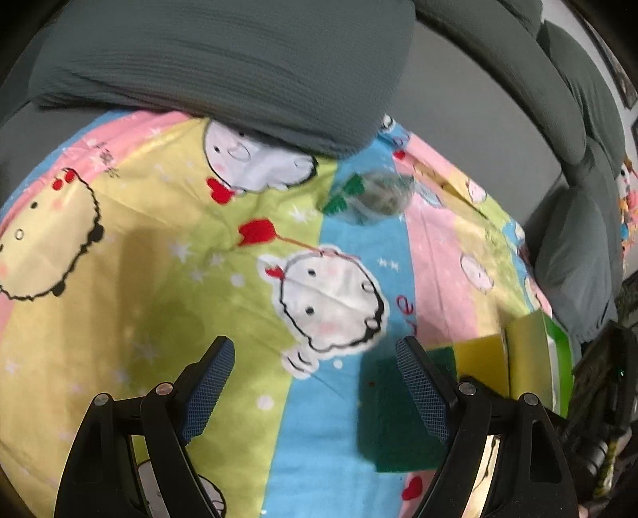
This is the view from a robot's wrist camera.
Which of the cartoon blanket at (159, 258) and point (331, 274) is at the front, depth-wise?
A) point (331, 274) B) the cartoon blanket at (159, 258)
B
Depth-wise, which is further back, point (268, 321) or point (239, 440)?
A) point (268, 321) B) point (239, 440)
A
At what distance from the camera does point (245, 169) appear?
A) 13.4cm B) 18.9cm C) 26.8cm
C
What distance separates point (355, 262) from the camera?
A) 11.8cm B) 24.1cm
B
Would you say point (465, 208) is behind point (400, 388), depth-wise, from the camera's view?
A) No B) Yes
B
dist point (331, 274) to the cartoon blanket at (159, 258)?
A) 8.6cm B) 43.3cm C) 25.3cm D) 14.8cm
D
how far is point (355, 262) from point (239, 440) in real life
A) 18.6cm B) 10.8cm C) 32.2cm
A
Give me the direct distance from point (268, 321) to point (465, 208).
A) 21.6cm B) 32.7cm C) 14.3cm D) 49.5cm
D
